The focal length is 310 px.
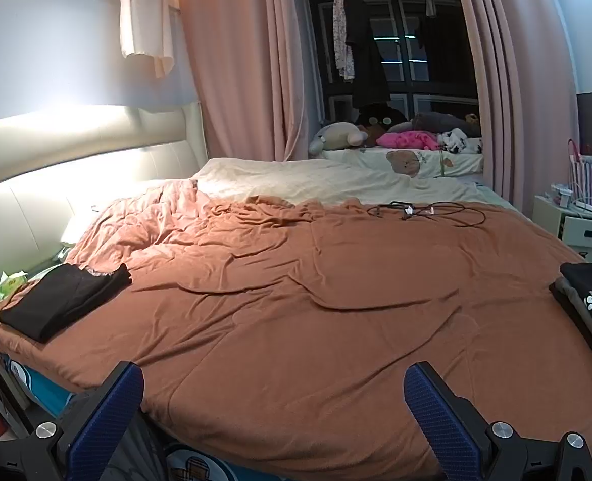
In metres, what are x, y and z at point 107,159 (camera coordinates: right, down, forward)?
(-0.854, -0.396, 1.277)

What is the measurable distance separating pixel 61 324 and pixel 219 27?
73.05 inches

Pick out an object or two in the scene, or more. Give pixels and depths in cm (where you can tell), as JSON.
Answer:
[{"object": "brown blanket", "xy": [328, 288]}, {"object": "cable", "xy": [418, 210]}, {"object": "white bedside cabinet", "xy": [575, 224]}, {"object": "folded black garment", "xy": [68, 296], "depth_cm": 58.9}]

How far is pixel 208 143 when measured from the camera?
1951mm

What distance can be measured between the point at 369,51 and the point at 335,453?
2.123 meters

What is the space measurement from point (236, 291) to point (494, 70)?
1.673 m

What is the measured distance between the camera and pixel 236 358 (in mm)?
422

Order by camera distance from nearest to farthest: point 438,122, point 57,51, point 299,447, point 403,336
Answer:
point 299,447 → point 403,336 → point 57,51 → point 438,122

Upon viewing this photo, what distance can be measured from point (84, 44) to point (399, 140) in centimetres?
176.1

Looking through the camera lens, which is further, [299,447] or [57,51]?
[57,51]

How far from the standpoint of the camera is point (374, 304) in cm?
51.0

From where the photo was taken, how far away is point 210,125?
6.214 feet

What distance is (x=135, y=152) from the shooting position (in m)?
1.443

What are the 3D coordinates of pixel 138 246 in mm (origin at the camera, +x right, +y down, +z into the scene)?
(-527, 10, 999)

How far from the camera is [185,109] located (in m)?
1.799

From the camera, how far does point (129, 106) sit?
140.8cm

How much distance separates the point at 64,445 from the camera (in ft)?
0.178

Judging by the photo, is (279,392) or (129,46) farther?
(129,46)
